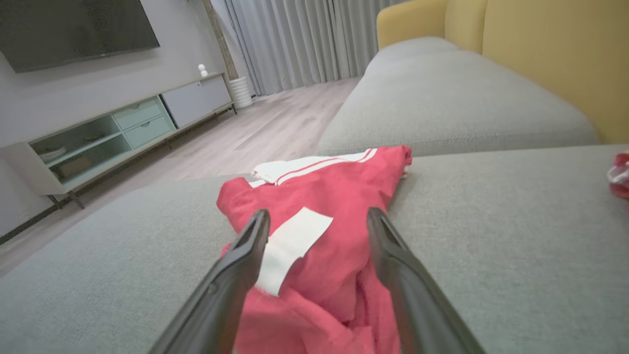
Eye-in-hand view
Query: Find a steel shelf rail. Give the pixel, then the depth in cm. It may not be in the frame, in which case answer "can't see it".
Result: can't see it
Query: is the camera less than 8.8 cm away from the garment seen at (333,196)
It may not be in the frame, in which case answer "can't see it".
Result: No
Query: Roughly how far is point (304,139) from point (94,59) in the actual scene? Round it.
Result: It's about 185 cm.
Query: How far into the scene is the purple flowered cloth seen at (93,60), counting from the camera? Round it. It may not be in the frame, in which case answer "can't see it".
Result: can't see it
